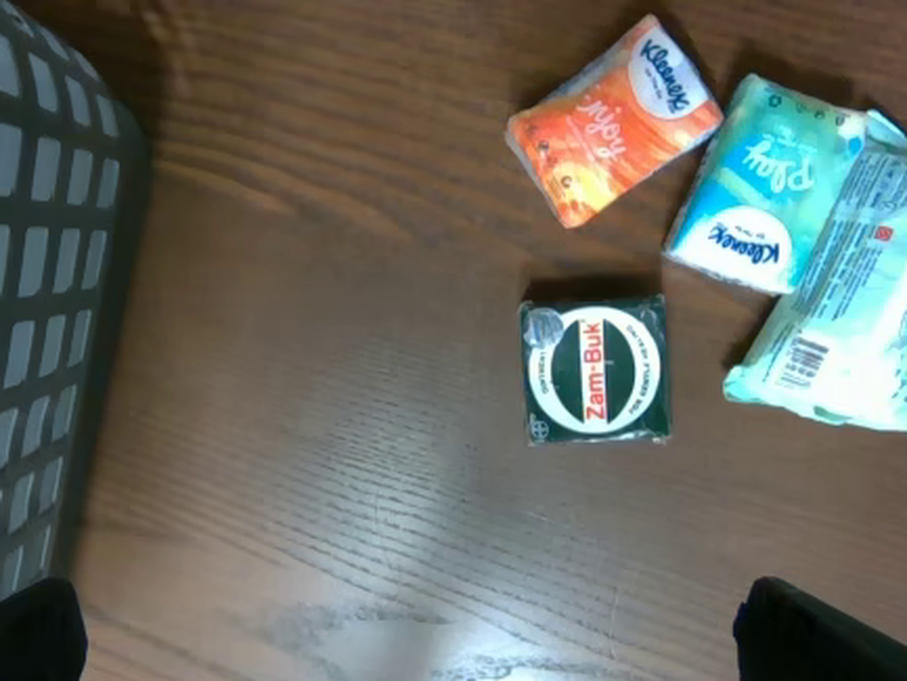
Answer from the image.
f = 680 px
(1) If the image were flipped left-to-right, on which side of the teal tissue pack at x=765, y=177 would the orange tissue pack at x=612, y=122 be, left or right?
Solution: right
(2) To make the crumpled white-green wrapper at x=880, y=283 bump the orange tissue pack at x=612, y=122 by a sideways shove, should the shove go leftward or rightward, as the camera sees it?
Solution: leftward
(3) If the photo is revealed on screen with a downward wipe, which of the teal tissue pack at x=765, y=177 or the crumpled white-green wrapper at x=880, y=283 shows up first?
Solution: the teal tissue pack
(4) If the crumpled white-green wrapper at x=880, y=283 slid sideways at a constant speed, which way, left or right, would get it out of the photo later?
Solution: left
